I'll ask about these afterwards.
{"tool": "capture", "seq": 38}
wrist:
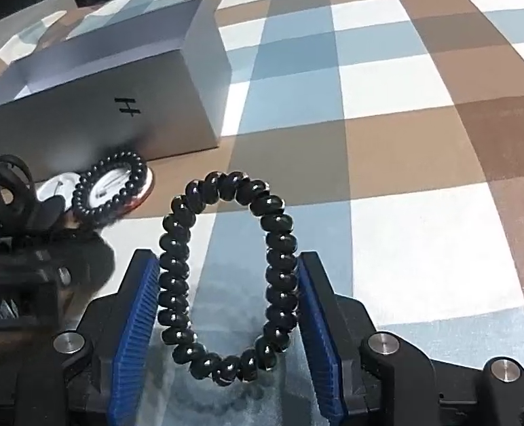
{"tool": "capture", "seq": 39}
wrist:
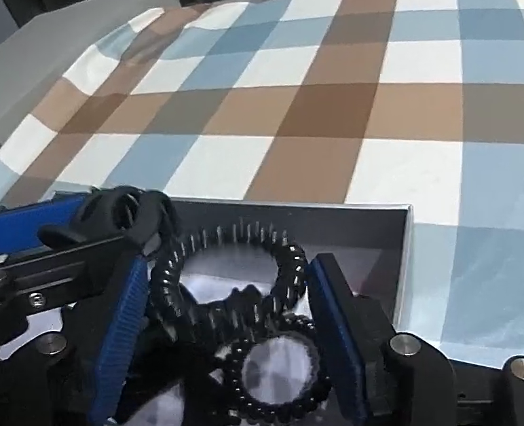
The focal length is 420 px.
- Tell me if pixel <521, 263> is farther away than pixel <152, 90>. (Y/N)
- N
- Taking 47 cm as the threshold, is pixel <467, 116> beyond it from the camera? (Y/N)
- N
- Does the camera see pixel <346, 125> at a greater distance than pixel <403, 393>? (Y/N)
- Y
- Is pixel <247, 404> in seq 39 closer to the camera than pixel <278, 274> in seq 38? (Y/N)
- N
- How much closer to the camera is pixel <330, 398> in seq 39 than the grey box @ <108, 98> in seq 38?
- 5.4 cm
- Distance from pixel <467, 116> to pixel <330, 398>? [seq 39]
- 19.0 cm
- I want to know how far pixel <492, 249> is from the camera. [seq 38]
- 14.7 cm
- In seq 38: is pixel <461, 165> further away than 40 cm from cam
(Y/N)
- N
